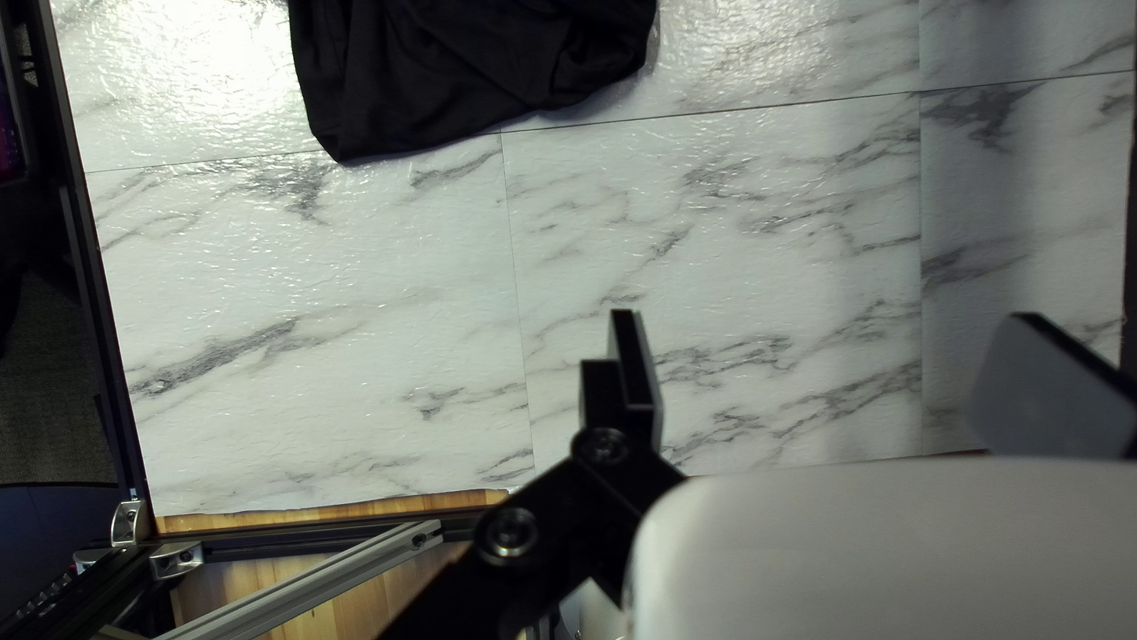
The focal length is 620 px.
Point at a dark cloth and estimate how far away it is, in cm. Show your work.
Pixel: (420, 70)
Edges: (299, 80), (615, 80)
Size in the image = 615 − 299 = 316 px
Physical size ≈ 22.4 cm
Depth = focal length × physical size / size in the image = 620 × 22.4 / 316 = 43.9 cm
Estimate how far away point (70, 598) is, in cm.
42.4
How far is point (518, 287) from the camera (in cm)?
47.2
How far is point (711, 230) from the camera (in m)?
0.466
